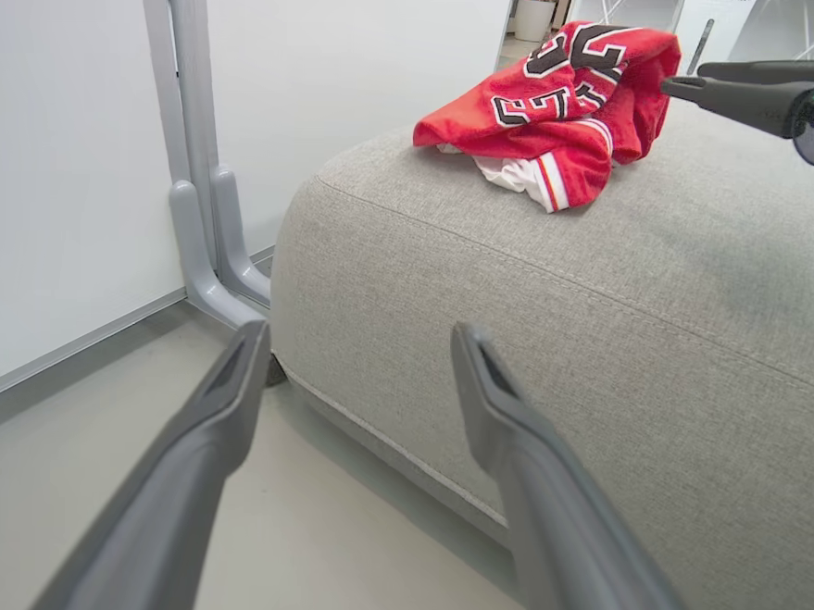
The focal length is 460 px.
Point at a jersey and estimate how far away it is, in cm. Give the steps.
Position in the image: (549, 113)
Edges: (484, 175), (679, 47)
Size in pixels = sqrt((679 - 484)**2 + (175 - 47)**2) = 233 px
Actual size ~ 16.1 cm
Depth = focal length * actual size / size in pixels = 460 * 16.1 / 233 = 31.8 cm
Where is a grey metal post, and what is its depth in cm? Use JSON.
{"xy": [198, 179], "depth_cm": 60.2}
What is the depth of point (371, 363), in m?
0.391
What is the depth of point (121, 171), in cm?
51.4
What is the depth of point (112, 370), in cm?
61.3
